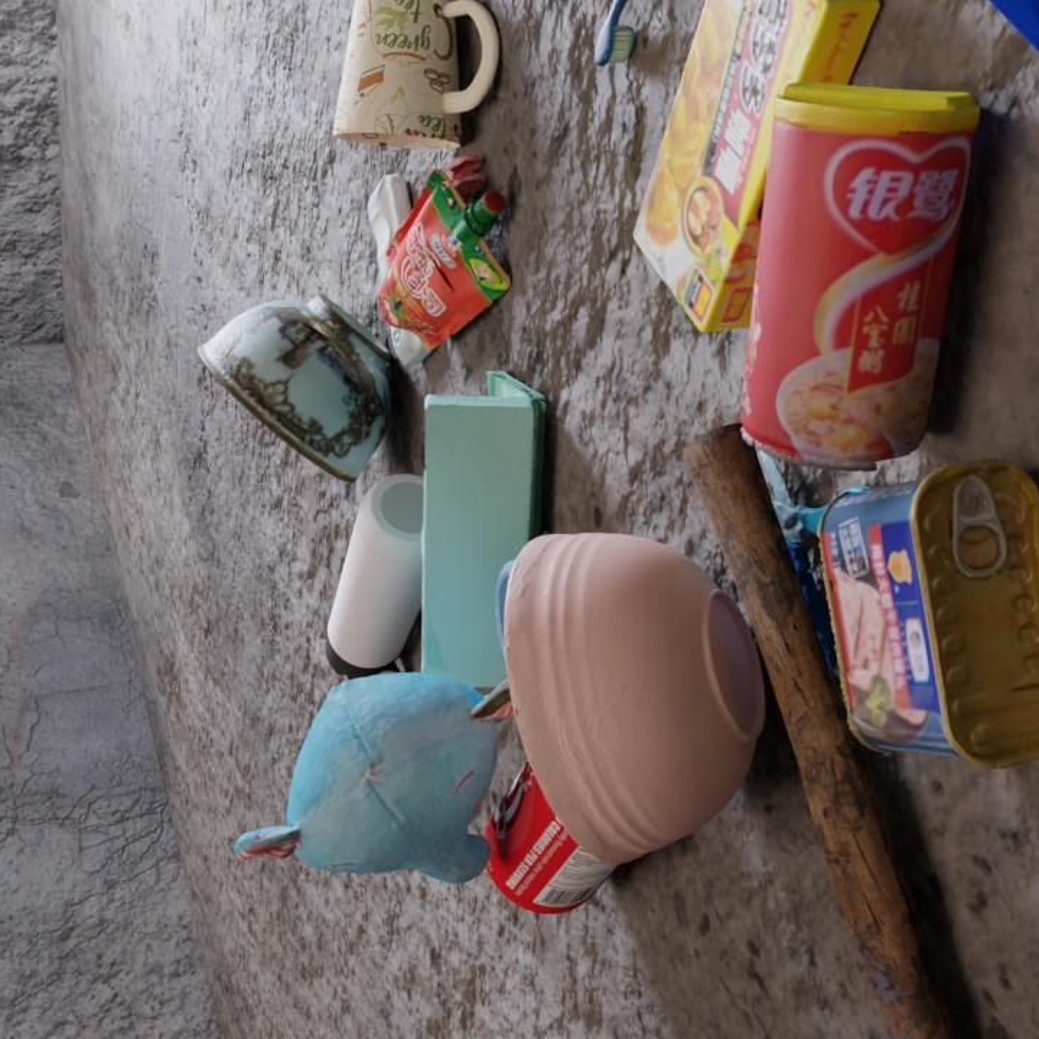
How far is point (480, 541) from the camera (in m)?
0.80
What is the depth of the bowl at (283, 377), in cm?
102.0
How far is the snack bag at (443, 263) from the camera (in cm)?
84.9
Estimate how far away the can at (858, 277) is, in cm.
46.4
